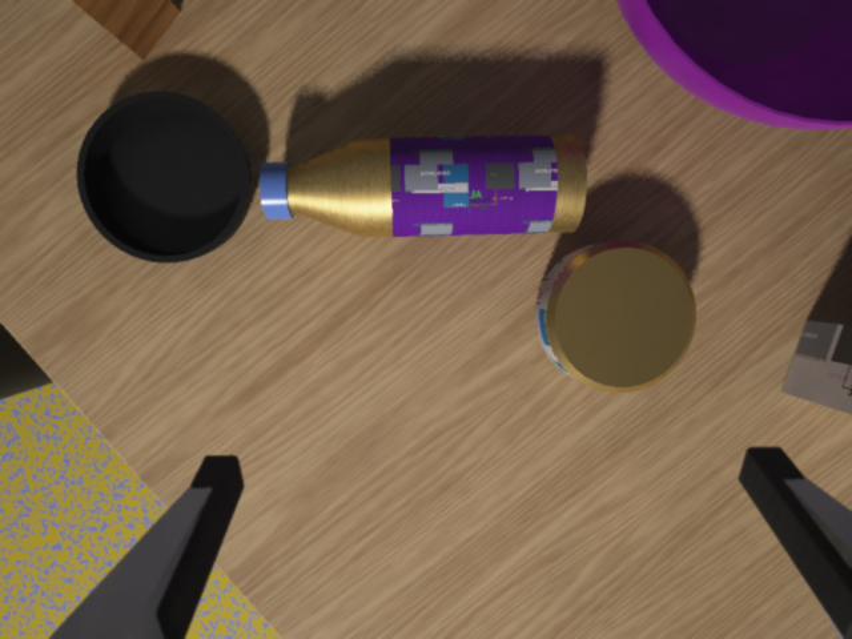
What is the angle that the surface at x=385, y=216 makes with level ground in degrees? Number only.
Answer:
41
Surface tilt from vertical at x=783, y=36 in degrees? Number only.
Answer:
90
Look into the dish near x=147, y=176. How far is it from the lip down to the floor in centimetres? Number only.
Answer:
1.8
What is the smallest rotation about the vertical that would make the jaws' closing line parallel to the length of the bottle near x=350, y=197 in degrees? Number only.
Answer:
0
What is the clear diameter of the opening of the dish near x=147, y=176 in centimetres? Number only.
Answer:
8.4
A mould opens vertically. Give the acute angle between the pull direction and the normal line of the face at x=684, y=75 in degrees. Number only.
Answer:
80
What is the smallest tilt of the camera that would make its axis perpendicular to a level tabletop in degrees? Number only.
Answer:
5
